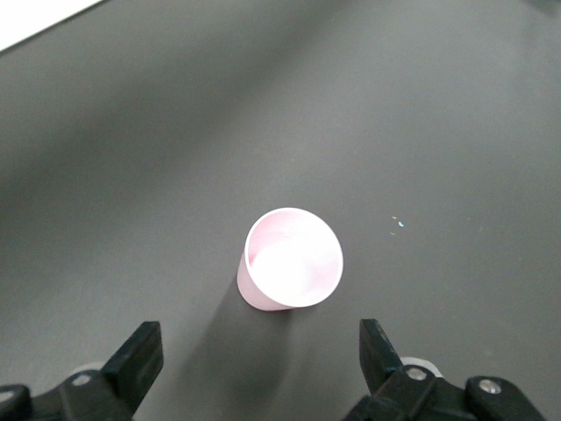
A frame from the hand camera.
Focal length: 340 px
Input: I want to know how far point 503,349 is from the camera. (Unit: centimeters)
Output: 37.6 cm
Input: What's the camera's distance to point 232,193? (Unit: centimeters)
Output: 34.9 cm
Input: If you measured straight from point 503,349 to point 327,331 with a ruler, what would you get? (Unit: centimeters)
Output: 21.5 cm
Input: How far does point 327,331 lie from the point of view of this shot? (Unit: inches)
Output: 12.7 in
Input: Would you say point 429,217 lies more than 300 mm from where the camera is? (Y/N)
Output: Y
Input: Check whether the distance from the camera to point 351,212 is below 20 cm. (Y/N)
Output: N
